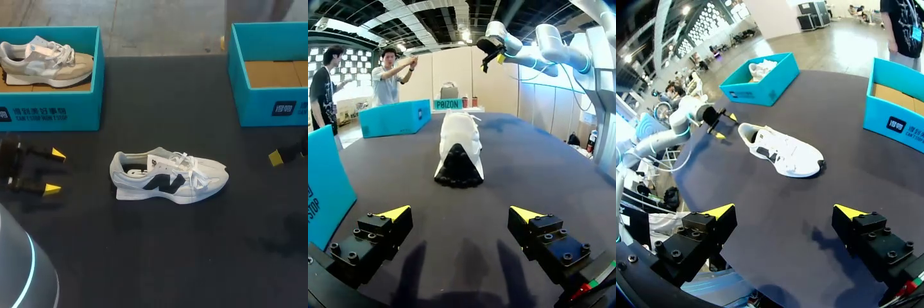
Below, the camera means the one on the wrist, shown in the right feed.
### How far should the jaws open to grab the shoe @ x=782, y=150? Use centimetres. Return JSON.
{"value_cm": 10.2}

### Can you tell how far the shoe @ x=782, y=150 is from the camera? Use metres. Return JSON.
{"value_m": 0.379}

